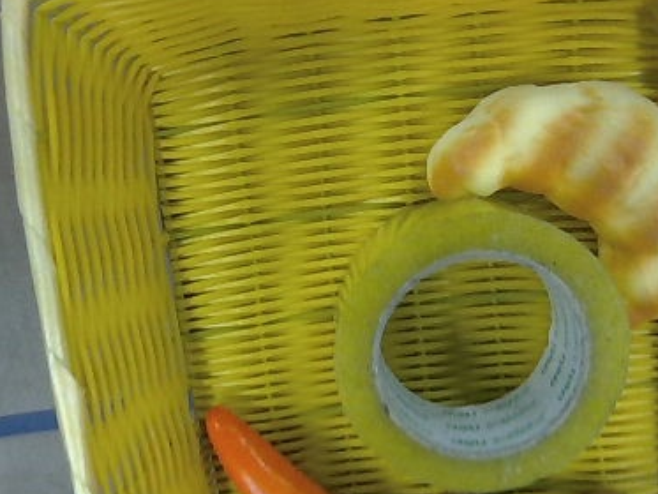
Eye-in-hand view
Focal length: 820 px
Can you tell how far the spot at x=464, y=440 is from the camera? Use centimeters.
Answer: About 32.4 cm.
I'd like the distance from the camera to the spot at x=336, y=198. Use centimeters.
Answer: About 34.6 cm.
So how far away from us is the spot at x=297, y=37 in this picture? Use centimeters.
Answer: About 33.6 cm.
